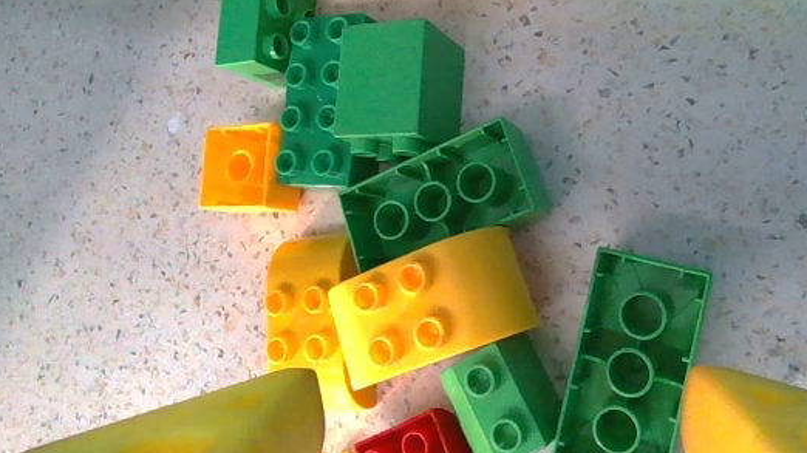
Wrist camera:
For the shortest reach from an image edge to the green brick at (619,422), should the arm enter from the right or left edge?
right
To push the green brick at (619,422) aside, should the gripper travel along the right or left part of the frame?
right
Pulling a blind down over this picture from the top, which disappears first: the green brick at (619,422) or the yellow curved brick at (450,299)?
the yellow curved brick
